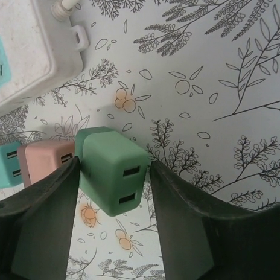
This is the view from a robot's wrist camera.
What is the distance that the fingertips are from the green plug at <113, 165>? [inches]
Distance from the claw tips to the green plug at <113, 165> is estimated at 1.1 inches.
